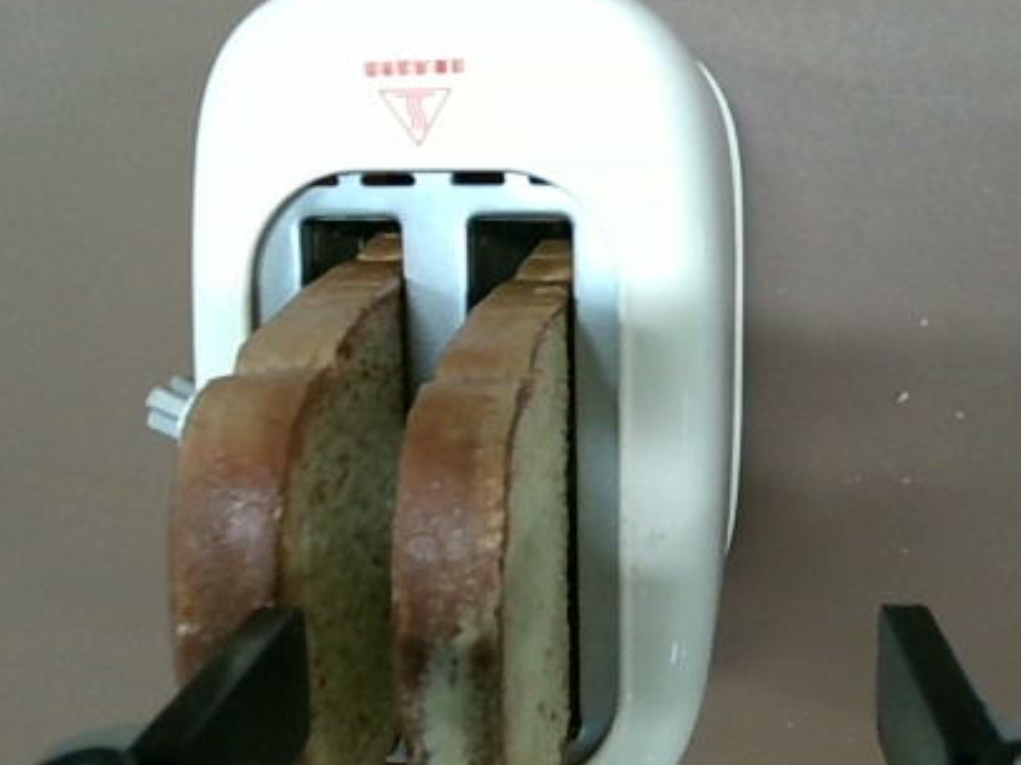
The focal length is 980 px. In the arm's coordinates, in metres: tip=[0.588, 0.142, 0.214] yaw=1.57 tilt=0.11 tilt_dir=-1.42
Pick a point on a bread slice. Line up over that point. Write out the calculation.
Bread slice: pixel (482, 492)
Where the gripper would land: (643, 494)
Error right in the picture ≈ -0.018 m
Error up in the picture ≈ 0.023 m
Picture right, in the arm's axes = (cos(yaw), sin(yaw)) = (cos(1.57), sin(1.57)) = (0.001, 1.000)
Picture up, in the arm's axes = (-sin(yaw), cos(yaw)) = (-1.000, 0.001)
Move = error right × picture right + error up × picture up = -0.018 × (0.001, 1.000) + 0.023 × (-1.000, 0.001) = (-0.023, -0.018) m
New position = tip + move = (0.588, 0.142) + (-0.023, -0.018) = (0.565, 0.124) m
Length of the move = √((-0.023)² + (-0.018)²) = 0.029 m
Lined up before moving (within 0.02 m)? 0.029 ≥ 0.02, so no
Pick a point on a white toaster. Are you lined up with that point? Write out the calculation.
White toaster: pixel (482, 109)
Where the gripper would land: (643, 494)
Error right in the picture ≈ -0.035 m
Error up in the picture ≈ 0.090 m
Picture right, in the arm's axes = (cos(yaw), sin(yaw)) = (cos(1.57), sin(1.57)) = (0.001, 1.000)
Picture up, in the arm's axes = (-sin(yaw), cos(yaw)) = (-1.000, 0.001)
Move = error right × picture right + error up × picture up = -0.035 × (0.001, 1.000) + 0.090 × (-1.000, 0.001) = (-0.090, -0.035) m
New position = tip + move = (0.588, 0.142) + (-0.090, -0.035) = (0.498, 0.107) m
Length of the move = √((-0.090)² + (-0.035)²) = 0.097 m
Lined up (within 0.02 m)? 0.097 ≥ 0.02, so no
